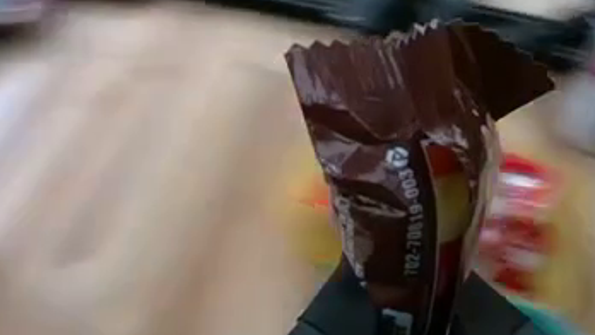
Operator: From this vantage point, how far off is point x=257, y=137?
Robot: 470 millimeters.
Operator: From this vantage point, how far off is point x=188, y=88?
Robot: 508 millimeters.
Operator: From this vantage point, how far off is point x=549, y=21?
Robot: 608 millimeters.
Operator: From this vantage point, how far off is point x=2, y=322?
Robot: 347 millimeters.
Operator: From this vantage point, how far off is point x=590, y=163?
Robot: 475 millimeters.
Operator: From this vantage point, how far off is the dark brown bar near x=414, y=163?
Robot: 80 millimeters.
